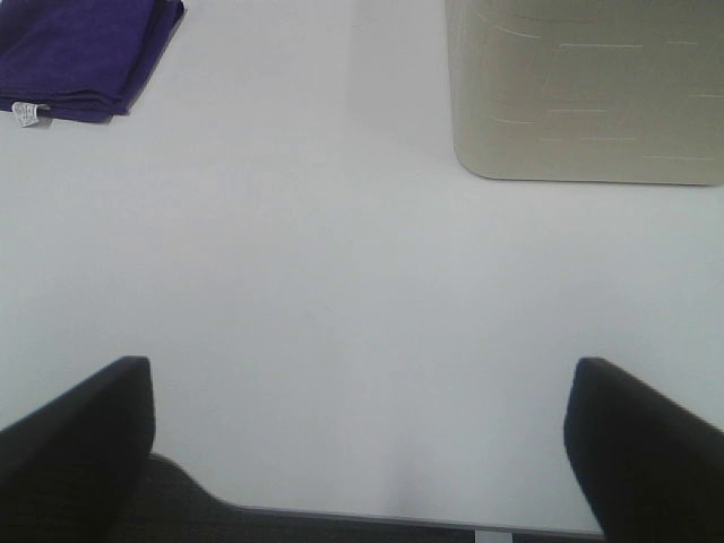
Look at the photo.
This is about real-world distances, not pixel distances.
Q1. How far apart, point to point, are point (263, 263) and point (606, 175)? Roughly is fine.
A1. 251 mm

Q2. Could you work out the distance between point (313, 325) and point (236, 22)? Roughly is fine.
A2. 325 mm

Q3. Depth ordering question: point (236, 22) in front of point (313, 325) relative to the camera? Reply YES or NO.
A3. NO

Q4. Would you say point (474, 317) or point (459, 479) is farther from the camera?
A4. Point (474, 317)

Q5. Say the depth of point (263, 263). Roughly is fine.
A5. 389 mm

